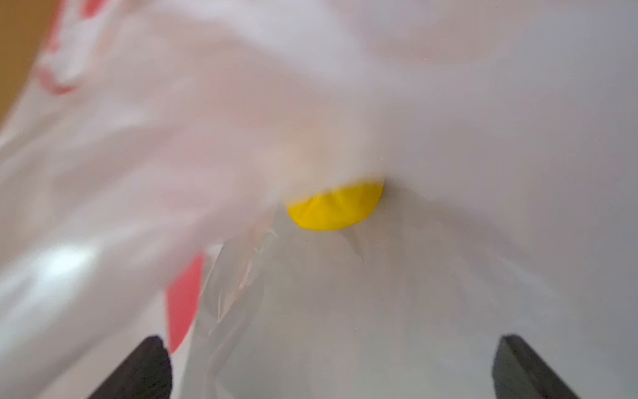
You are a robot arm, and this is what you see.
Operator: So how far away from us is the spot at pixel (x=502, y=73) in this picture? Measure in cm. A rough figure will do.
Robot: 19 cm
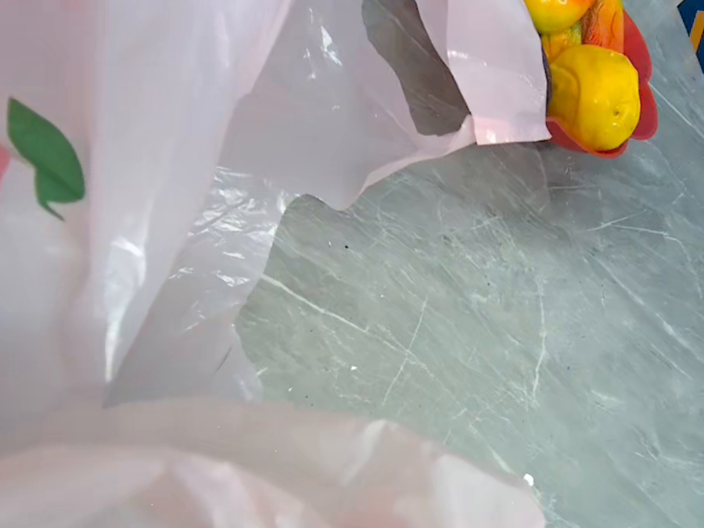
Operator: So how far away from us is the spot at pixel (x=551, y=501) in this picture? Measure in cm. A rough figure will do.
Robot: 30 cm
